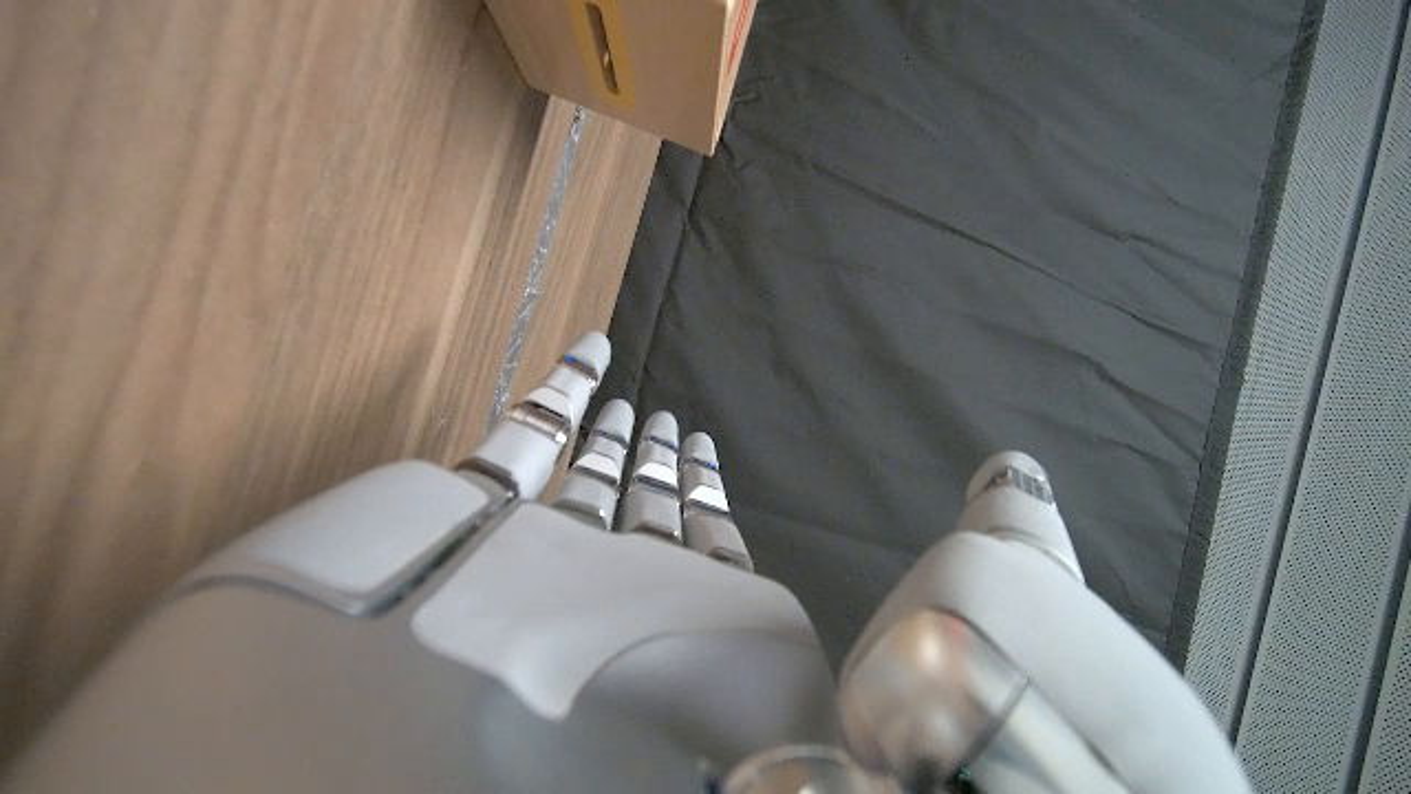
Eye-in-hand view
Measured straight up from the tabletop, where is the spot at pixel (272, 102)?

0.0 inches

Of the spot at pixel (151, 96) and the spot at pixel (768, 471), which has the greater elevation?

The spot at pixel (768, 471)

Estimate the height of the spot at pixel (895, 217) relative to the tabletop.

11.6 inches

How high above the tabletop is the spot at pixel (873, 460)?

13.7 inches

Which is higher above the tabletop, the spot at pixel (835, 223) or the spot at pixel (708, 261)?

The spot at pixel (835, 223)

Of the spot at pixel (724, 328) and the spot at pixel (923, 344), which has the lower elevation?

The spot at pixel (724, 328)

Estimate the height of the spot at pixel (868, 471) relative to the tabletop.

13.5 inches

